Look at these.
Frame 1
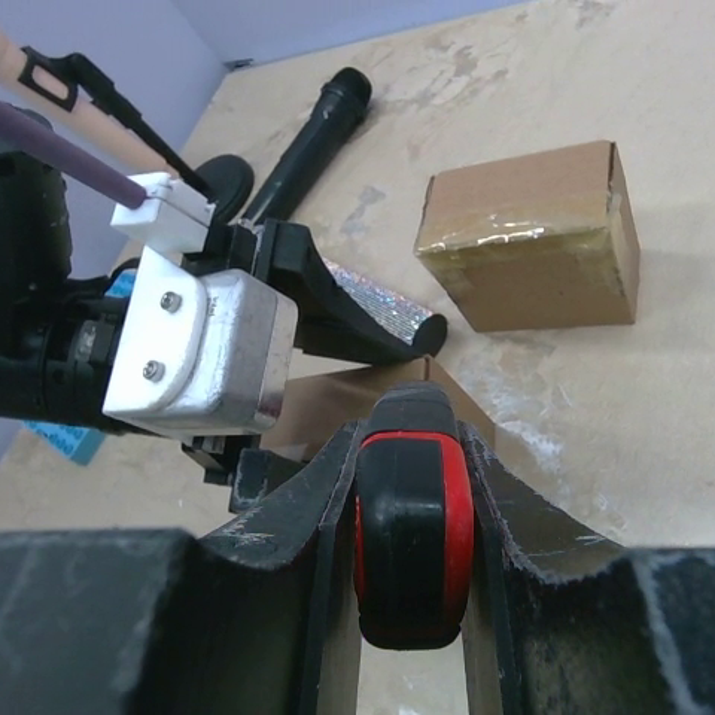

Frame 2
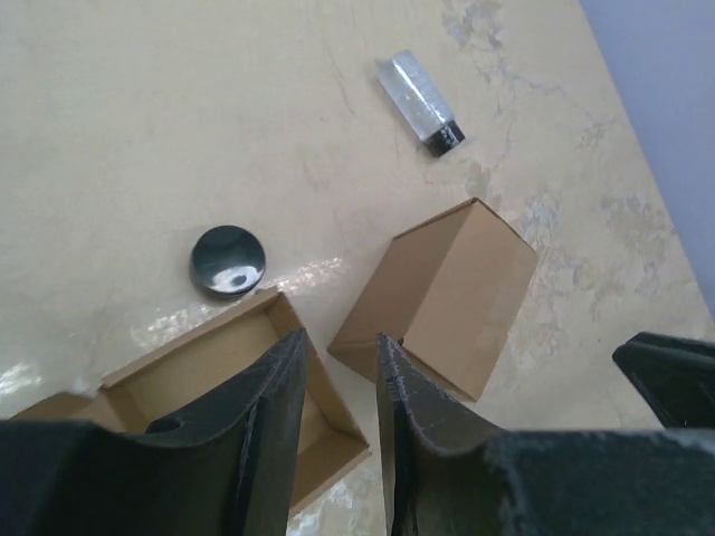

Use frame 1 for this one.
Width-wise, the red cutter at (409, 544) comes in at 2 centimetres.
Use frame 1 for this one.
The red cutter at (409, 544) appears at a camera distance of 9 centimetres.
